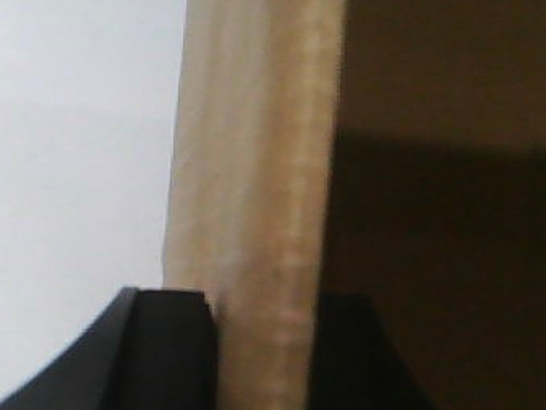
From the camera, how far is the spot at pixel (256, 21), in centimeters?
about 11.0 cm

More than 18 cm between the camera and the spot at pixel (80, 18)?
yes

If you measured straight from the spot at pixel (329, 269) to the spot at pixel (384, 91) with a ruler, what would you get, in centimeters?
about 8.1 cm

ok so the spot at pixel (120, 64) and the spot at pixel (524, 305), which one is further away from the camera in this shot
the spot at pixel (120, 64)

